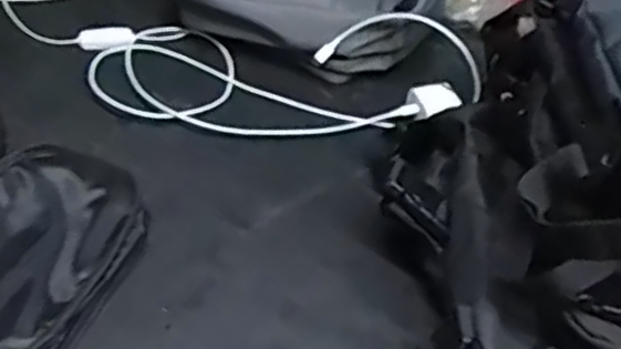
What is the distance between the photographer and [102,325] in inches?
23.84

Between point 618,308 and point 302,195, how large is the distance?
0.324 meters

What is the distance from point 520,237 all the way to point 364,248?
0.196 metres

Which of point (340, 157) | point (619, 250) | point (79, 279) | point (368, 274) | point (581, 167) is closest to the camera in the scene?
point (619, 250)

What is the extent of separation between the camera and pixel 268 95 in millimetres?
816

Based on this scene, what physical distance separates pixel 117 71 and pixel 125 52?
0.095 feet

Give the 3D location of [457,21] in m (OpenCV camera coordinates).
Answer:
(0.174, -0.180, 0.916)

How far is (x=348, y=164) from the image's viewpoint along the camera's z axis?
0.759 m

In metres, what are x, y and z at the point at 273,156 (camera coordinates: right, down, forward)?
(-0.038, -0.017, 0.762)

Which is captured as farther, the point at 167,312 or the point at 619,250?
the point at 167,312

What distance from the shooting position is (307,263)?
0.695 m

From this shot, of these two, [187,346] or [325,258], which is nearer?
[187,346]

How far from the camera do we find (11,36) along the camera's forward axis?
32.47 inches

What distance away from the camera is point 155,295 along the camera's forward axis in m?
0.634

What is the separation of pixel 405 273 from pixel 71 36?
18.10 inches

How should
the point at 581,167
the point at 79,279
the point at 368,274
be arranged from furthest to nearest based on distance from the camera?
the point at 368,274 → the point at 79,279 → the point at 581,167

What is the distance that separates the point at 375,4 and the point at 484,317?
0.396 m

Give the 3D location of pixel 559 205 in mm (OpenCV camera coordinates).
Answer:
(160, 21, 490)

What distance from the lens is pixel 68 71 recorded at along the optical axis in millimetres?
805

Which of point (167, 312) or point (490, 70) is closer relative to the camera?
point (167, 312)

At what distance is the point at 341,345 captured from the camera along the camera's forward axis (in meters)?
0.632

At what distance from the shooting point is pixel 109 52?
0.832 metres

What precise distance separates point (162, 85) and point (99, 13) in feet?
0.404
